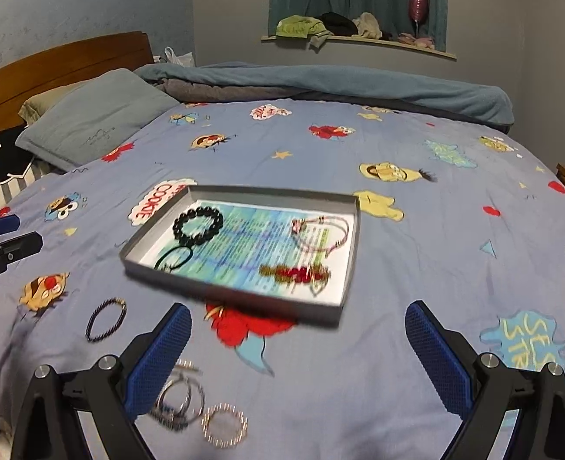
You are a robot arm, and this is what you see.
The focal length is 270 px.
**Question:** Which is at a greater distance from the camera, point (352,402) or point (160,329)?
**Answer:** point (352,402)

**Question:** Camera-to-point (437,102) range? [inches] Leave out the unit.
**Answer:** 33.9

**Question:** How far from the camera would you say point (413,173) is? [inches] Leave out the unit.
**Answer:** 19.6

